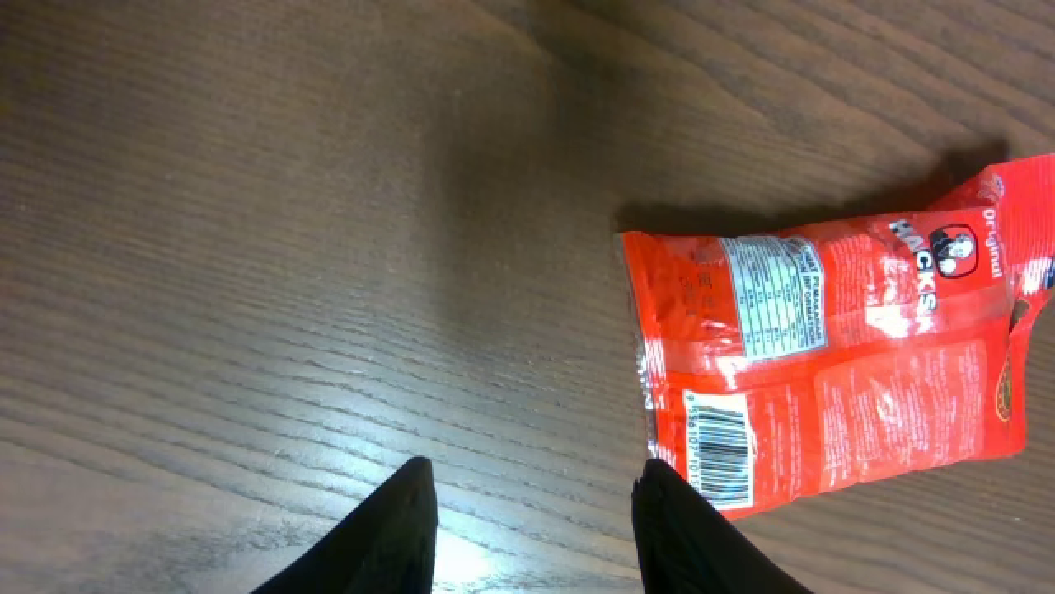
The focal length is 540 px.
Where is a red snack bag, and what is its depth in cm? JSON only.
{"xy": [826, 327], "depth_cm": 17.9}
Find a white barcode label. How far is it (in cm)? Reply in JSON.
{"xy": [719, 436], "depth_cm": 18.2}
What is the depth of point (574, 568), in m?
0.204
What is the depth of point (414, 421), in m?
0.193
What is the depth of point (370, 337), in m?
0.189
